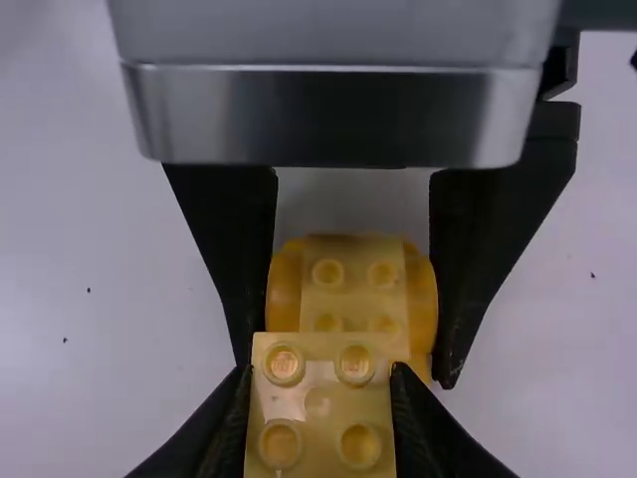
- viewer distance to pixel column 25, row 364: 0.145m
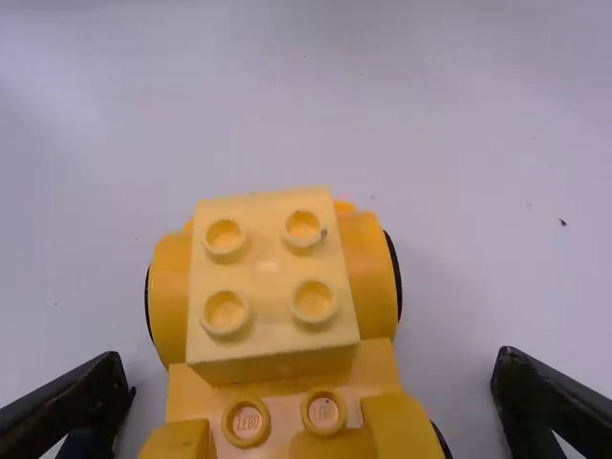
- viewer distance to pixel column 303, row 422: 0.072m
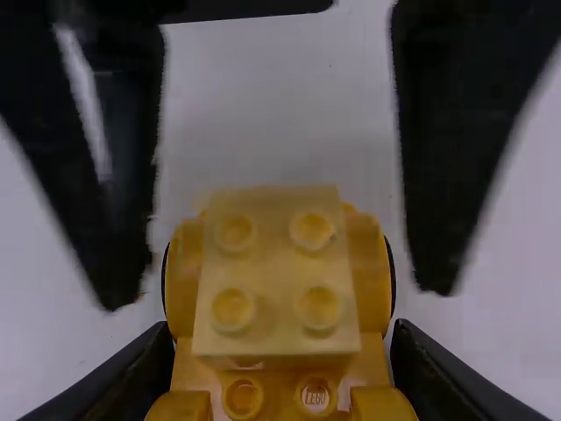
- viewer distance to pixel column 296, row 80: 0.184m
